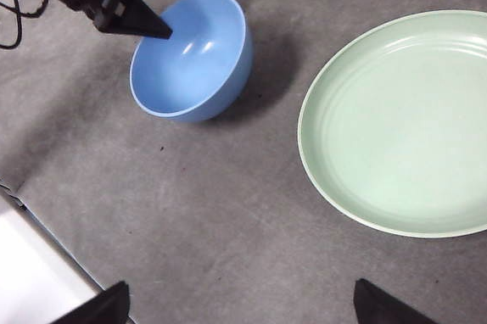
1. In a list sorted by decreasing x-coordinate, would an object exactly at the image centre come after or before the green plate @ <401, 134>?
after
2. Should someone behind the camera, looking the same way, grab the green plate @ <401, 134> with their left or right hand if they want to reach across their body?
left
